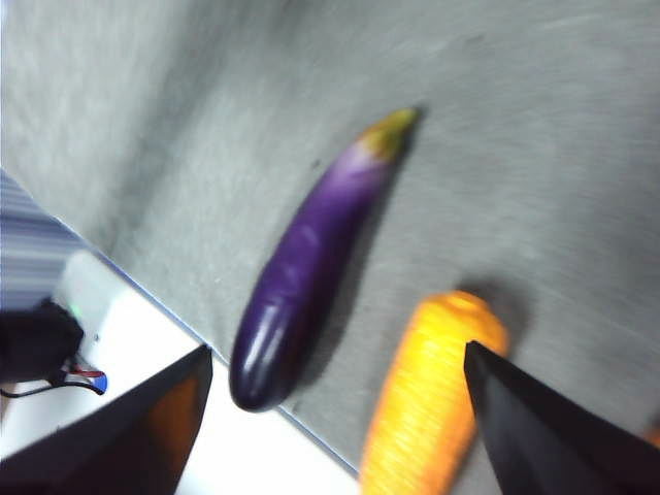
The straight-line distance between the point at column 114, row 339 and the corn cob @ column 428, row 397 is 29.5 centimetres.
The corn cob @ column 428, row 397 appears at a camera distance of 21.7 centimetres.
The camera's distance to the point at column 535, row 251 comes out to 23.6 centimetres.
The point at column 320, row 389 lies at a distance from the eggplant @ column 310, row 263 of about 8.9 centimetres.
